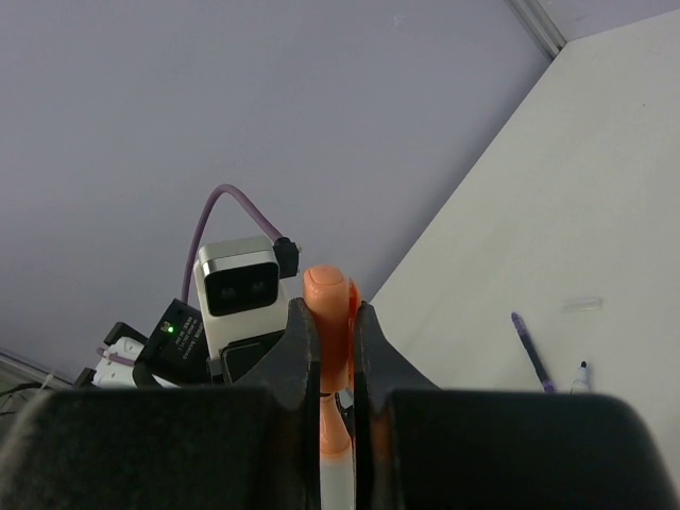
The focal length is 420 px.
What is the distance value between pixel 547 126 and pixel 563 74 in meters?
0.135

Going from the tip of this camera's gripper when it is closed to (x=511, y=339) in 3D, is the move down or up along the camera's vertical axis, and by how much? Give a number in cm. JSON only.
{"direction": "down", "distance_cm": 7.5}

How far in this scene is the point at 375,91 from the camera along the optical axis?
0.722 meters

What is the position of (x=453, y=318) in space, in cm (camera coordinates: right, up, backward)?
(15.4, -8.3, -58.8)

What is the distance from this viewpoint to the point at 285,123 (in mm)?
687

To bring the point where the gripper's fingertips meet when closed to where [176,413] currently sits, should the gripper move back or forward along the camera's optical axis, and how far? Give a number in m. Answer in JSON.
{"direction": "back", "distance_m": 0.116}

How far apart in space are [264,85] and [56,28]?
11.11 inches

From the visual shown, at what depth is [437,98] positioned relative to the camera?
0.761 m

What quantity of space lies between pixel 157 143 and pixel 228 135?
108mm

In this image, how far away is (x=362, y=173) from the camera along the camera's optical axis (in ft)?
2.472

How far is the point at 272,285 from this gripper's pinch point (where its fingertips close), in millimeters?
105

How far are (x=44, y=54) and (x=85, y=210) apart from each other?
0.704 feet

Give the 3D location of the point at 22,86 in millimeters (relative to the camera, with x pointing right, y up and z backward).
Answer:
(-436, 234, -558)

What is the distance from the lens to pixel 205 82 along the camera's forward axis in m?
0.633

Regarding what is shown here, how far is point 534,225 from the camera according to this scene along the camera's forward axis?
0.569 m

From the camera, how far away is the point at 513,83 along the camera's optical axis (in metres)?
0.803

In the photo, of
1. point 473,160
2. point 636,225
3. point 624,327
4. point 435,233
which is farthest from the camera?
point 473,160

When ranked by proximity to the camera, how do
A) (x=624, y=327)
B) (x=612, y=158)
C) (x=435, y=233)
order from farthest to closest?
(x=435, y=233), (x=612, y=158), (x=624, y=327)

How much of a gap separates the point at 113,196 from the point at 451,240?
1.777 ft

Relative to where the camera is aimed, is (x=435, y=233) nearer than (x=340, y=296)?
No

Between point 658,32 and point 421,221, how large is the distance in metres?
0.456

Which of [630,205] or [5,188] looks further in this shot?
[5,188]

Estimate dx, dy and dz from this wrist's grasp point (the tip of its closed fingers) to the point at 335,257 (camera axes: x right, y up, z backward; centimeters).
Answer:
(-1.5, 2.3, -63.0)

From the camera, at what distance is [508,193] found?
654 mm

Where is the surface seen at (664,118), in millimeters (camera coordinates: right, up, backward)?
(393, 173, -505)

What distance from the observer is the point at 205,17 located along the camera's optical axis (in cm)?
61.0

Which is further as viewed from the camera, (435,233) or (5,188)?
(435,233)
